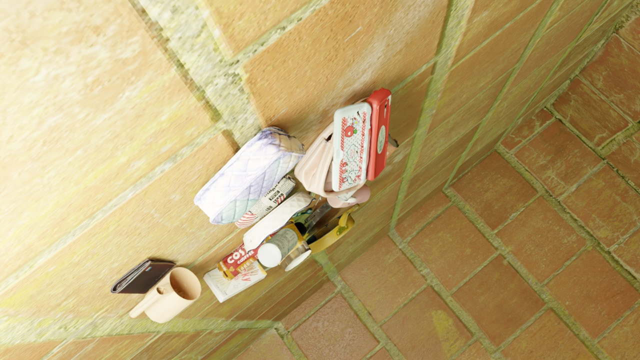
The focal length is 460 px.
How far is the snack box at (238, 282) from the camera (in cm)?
124.3
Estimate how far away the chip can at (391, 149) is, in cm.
123.7
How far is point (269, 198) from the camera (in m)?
0.981
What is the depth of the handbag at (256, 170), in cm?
80.2
